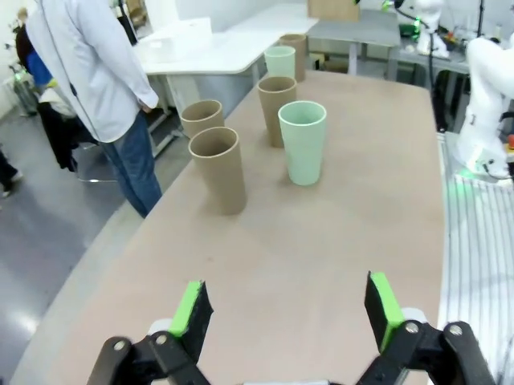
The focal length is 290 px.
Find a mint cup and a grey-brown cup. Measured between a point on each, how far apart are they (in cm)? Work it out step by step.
Mint cup: pixel (303, 154), depth: about 54.6 cm
Grey-brown cup: pixel (271, 96), depth: about 60.2 cm
Offset in the image plane: about 14.7 cm
Depth offset = 60.2 - 54.6 = 5.6 cm
Distance = sqrt(offset in the image plane^2 + depth offset^2) = sqrt(14.7^2 + 5.6^2) = 15.7 cm
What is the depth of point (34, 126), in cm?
337.1
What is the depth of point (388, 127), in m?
0.731
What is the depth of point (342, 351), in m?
0.376
